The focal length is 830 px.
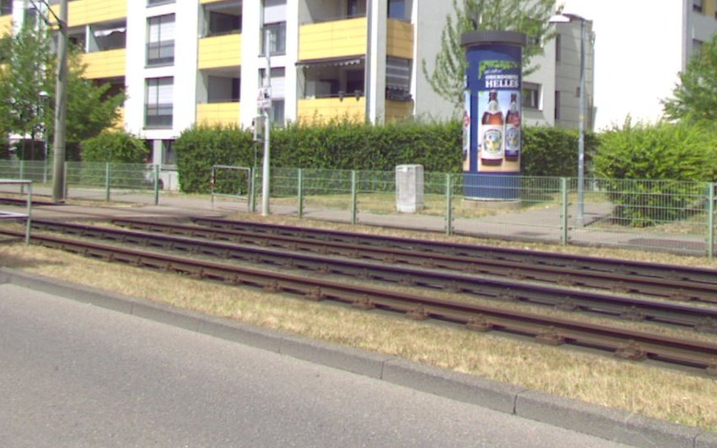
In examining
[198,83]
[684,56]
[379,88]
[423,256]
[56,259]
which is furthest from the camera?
[684,56]

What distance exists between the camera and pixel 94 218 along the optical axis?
18263 mm

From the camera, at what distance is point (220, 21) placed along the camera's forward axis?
37819 mm

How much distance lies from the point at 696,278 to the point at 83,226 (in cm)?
1102

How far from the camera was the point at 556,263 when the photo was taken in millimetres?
12321

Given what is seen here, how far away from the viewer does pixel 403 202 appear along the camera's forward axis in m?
19.6

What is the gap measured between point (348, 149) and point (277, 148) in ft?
10.5

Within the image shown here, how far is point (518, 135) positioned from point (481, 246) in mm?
6658

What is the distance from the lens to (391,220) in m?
17.6

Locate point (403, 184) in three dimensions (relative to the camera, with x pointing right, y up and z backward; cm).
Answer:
(106, 90, -1957)

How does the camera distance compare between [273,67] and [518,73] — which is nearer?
[518,73]

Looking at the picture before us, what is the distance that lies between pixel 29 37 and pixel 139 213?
24596 mm

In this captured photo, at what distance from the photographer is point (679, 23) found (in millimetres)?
38422

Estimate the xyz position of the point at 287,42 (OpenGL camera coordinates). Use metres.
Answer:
(-2.71, 6.71, -31.35)

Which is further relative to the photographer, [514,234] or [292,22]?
[292,22]

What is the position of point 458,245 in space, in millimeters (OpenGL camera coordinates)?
(1618, -337, -13549)

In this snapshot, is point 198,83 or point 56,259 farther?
point 198,83

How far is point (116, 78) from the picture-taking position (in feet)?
134

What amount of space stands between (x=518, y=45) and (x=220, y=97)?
66.1ft

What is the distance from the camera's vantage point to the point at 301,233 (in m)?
16.1

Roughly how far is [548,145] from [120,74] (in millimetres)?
23979

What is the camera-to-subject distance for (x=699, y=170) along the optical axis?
1638 cm

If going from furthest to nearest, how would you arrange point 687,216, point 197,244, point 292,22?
point 292,22, point 687,216, point 197,244
